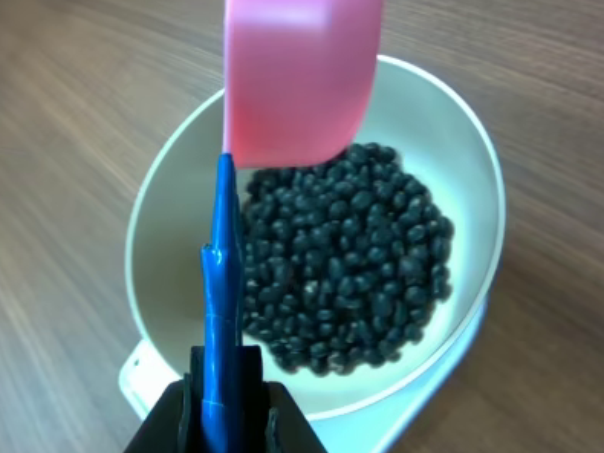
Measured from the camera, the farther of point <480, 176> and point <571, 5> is point <571, 5>.
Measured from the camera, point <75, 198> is 16.5 inches away.
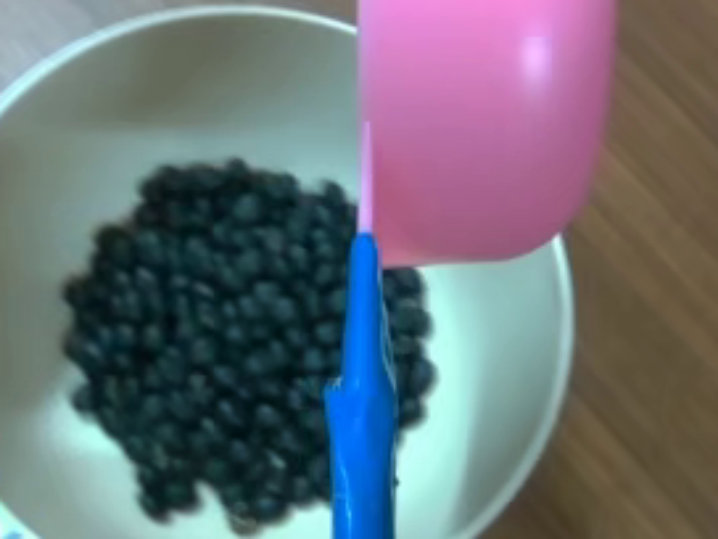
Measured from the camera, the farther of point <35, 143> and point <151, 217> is point <151, 217>.
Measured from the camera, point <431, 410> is 10.9 inches away.
